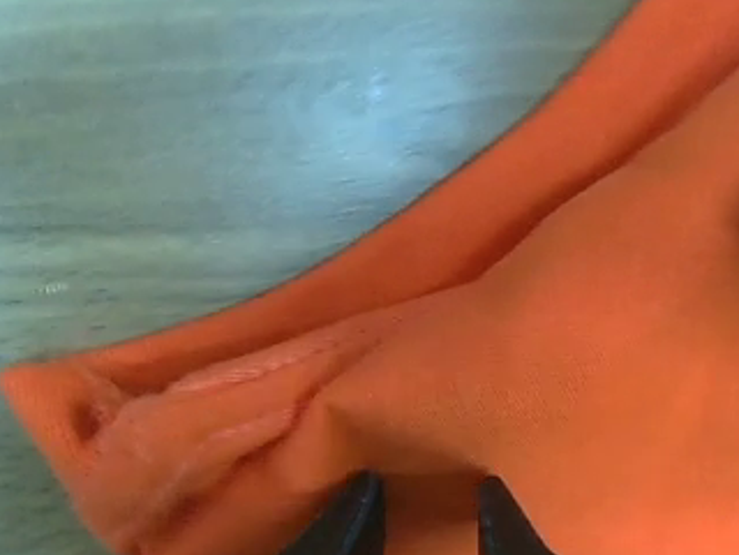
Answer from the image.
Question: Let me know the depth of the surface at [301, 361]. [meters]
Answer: 0.144

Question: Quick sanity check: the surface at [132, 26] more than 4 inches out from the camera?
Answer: yes

